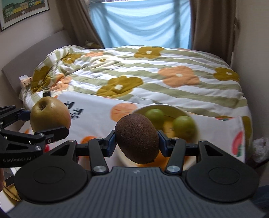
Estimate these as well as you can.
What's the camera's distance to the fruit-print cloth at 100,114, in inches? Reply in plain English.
The camera is separated from the fruit-print cloth at 100,114 by 15.5 in.

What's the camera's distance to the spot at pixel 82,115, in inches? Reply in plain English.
The camera is separated from the spot at pixel 82,115 by 15.8 in.

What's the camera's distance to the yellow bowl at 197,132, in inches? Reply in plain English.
The camera is separated from the yellow bowl at 197,132 by 10.5 in.

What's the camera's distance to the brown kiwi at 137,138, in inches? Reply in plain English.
The camera is separated from the brown kiwi at 137,138 by 4.5 in.

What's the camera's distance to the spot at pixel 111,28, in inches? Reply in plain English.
The camera is separated from the spot at pixel 111,28 by 58.3 in.

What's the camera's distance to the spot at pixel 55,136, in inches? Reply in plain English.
The camera is separated from the spot at pixel 55,136 by 5.1 in.

